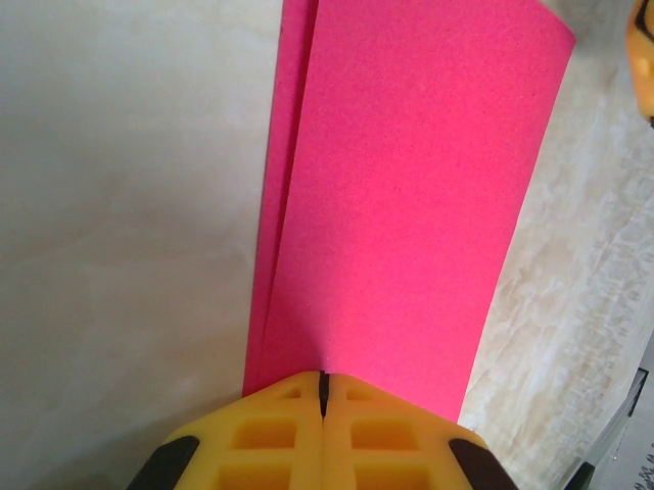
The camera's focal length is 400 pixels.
**Which is at less depth: the point at column 591, row 445 or the paper at column 409, row 184?**
the paper at column 409, row 184

**Would you say the point at column 465, row 125 is behind the point at column 577, row 460, depth-wise, from the camera's view? Write 1 for yes and 0 for no.**
0

**Which is closest to the camera between the point at column 533, row 279 and the point at column 307, row 43?**
the point at column 307, row 43

**Estimate the distance from the camera to the point at column 592, row 209.**
about 18.9 centimetres

**Tell me the distance from the viewpoint to the point at column 585, row 462.**
about 43.8 centimetres

**What is the true 3D distance from the point at column 585, row 462 to the paper at column 409, row 184?**
about 50.5 centimetres

**How far off is the point at column 465, row 125 from the point at column 533, row 279?**
about 9.4 centimetres

